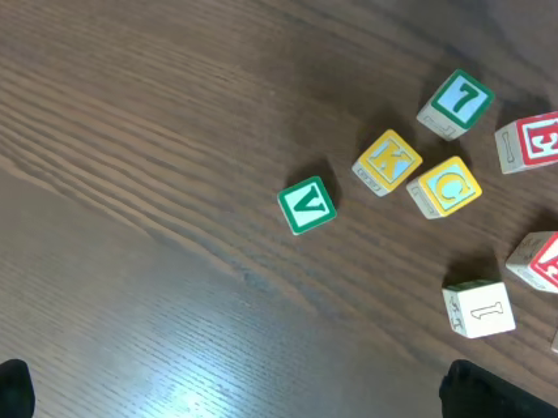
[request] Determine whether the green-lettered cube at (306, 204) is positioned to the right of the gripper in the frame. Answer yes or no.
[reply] Yes
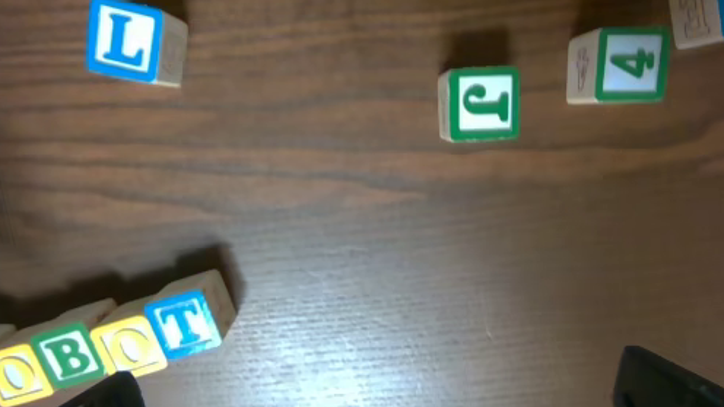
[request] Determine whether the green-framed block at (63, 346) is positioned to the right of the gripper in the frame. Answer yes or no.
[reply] No
